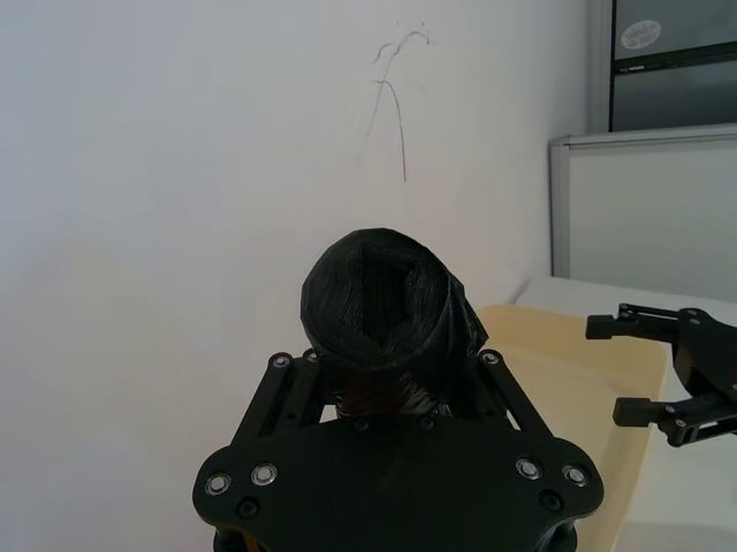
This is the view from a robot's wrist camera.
Camera-to-spot at (187, 178) range?
=> It's roughly 276 mm from the lens.
Could you estimate how far the spot at (211, 420) is from the camera?
=> Roughly 340 mm from the viewpoint.
Taking 50 mm as the threshold, is the spot at (334, 515) beyond it from the camera?
=> Yep.
What depth would a depth sensor at the camera report for the spot at (270, 319)?
=> The depth is 359 mm.
Okay, the spot at (332, 466) versus the spot at (673, 132): which one's closer to the camera?
=> Closer: the spot at (332, 466)
Quick one: depth of the spot at (275, 198)?
=> Somewhere near 334 mm.
